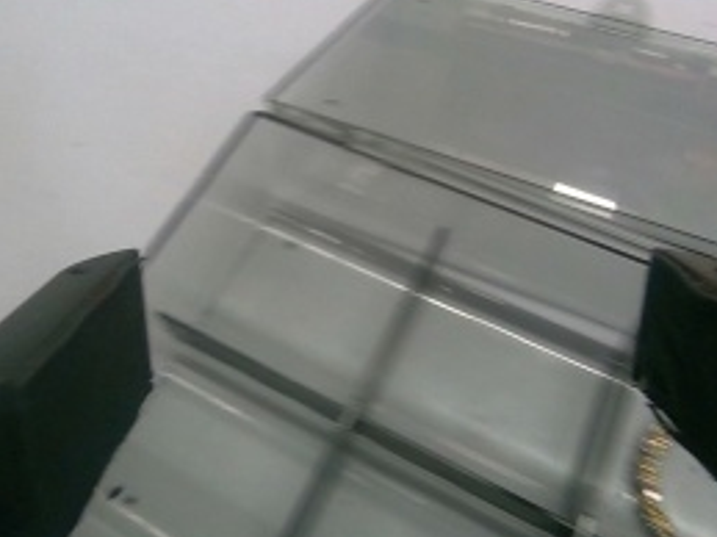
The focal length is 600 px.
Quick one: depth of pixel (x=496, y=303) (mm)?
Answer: Approx. 189 millimeters
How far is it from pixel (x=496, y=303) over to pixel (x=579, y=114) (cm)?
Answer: Approx. 8 centimeters
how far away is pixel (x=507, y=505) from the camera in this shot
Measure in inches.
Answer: Approx. 6 inches
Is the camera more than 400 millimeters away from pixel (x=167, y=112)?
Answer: No
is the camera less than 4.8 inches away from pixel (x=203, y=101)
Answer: No
